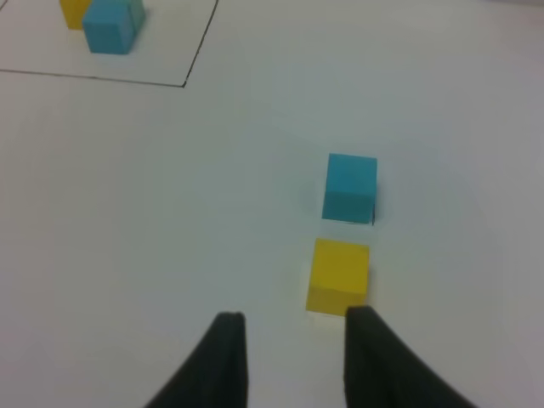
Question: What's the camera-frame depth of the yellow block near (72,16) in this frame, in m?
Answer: 0.596 metres

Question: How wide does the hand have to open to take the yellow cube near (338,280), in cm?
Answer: 3.9 centimetres

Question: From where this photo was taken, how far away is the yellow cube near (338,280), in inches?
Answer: 14.2 inches

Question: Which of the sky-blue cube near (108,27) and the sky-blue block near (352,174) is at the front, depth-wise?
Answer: the sky-blue block

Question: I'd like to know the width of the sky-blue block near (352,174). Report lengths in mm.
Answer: 40 millimetres

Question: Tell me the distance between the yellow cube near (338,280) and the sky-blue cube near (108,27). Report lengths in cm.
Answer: 38.4 centimetres

